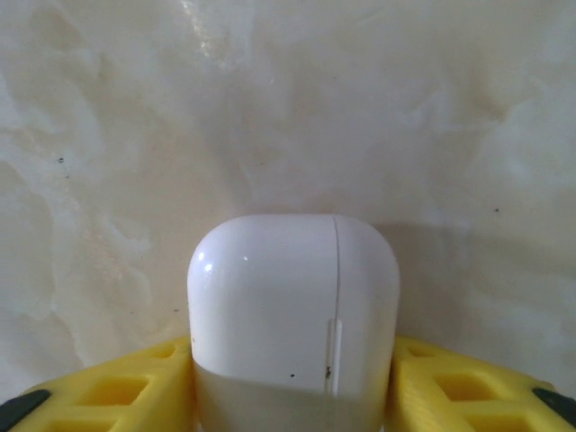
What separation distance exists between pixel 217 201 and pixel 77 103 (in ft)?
0.12

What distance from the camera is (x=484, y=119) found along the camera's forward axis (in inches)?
3.11

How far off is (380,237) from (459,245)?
0.085 ft

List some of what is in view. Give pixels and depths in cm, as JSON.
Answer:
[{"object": "case", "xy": [292, 297], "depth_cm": 6.8}]

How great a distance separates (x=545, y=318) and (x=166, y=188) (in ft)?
0.34

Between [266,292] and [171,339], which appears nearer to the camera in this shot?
[266,292]

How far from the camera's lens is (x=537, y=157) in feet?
0.27

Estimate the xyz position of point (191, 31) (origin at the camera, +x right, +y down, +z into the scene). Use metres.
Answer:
(-0.020, -0.039, 0.073)

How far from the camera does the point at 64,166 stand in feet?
0.26

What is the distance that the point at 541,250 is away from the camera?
88mm

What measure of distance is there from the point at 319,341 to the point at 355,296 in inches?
0.45

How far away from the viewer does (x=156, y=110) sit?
0.08 metres

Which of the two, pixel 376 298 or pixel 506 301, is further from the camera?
pixel 506 301

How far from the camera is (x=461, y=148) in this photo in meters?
0.08

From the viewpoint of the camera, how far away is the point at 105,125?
0.08 meters

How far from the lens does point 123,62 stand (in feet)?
0.24

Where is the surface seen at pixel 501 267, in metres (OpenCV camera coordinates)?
(0.054, 0.012, 0.089)
